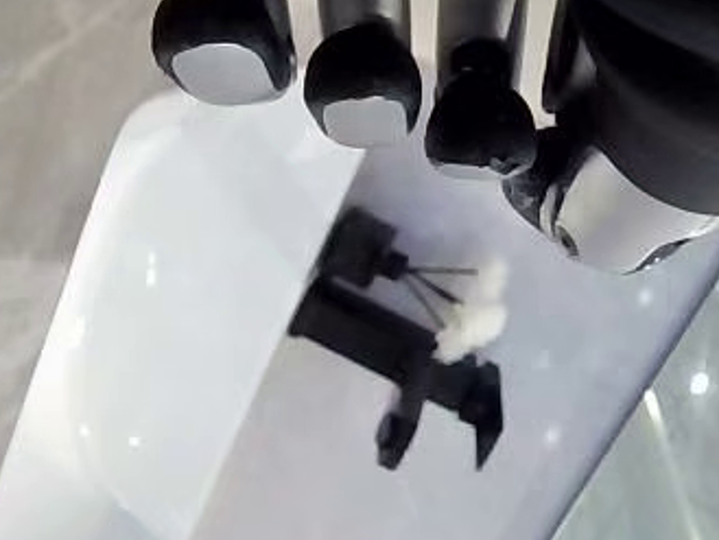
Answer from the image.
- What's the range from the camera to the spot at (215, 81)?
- Somewhere near 108 mm.
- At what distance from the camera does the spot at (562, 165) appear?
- It's about 103 mm away.
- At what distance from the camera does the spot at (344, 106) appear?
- Maybe 112 mm.
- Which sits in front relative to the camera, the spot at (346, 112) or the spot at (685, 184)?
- Closer: the spot at (685, 184)
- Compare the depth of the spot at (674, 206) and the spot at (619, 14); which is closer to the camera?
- The closer one is the spot at (619, 14).
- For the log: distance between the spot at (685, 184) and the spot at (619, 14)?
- Best guess: 25 mm.
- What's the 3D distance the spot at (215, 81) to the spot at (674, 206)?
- 73 mm
